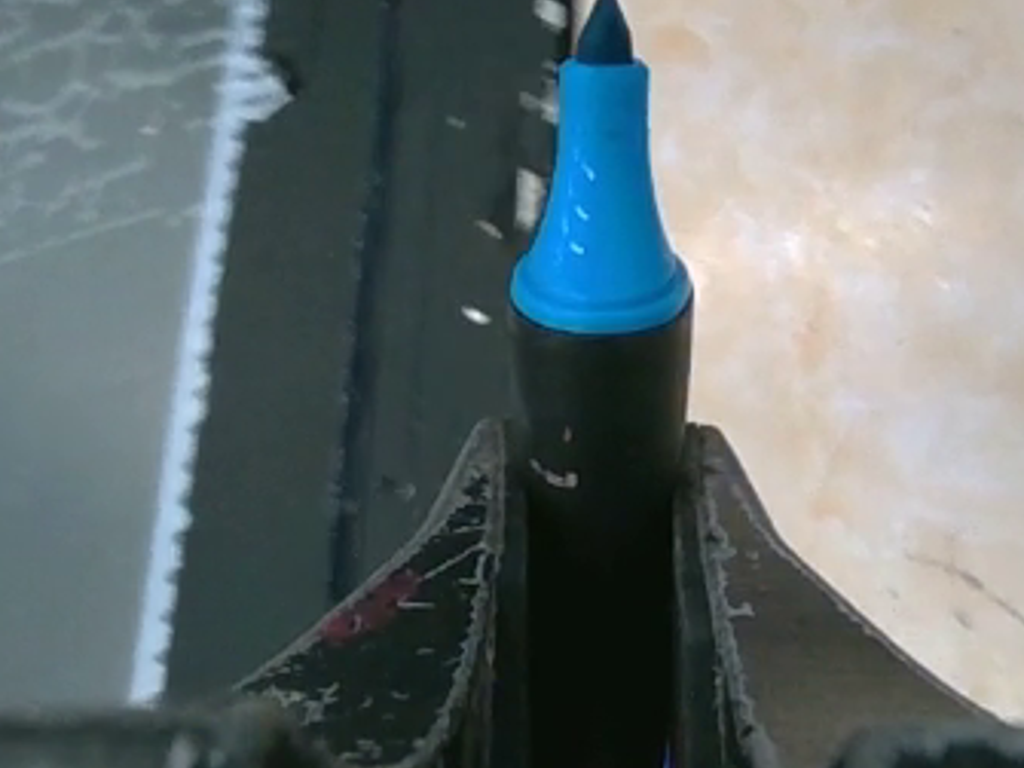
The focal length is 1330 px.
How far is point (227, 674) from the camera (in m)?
0.343
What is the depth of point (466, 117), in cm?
38.9
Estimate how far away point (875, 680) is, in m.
0.080
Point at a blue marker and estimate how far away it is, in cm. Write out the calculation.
Location: (600, 295)
Opposite edges: (527, 495), (674, 495)
Size in the image = 674 - 527 = 147 px
Physical size ≈ 1.3 cm
Distance = focal length × physical size / size in the image = 1330 × 1.3 / 147 = 11.8 cm
